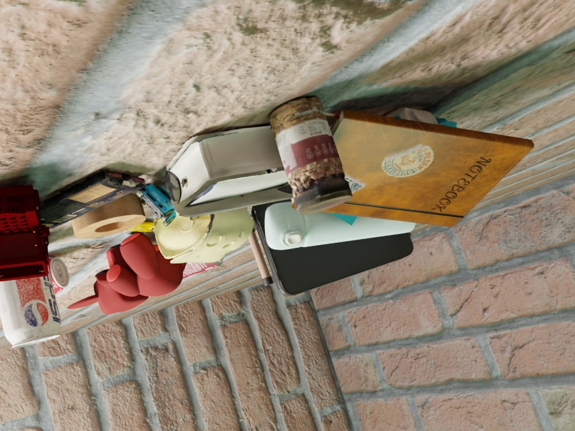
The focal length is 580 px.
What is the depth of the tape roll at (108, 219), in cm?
74.5
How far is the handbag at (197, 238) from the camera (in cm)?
87.5
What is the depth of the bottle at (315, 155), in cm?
57.8
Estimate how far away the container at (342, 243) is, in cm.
92.9
